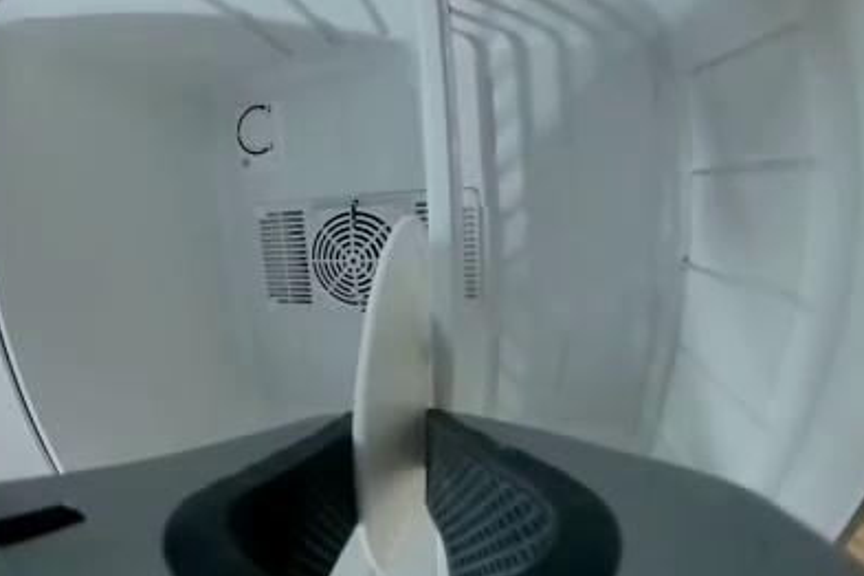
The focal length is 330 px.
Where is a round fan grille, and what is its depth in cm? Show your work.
Position in the image: (346, 245)
Opposite edges: (332, 295), (359, 211)
Span in the image = sqrt((359 - 332)**2 + (295 - 211)**2) = 88 px
Real span ~ 7.6 cm
Distance = focal length * real span / span in the image = 330 * 7.6 / 88 = 28.5 cm
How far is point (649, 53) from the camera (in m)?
0.176
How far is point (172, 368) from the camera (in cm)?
22.7
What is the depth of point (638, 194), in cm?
20.9
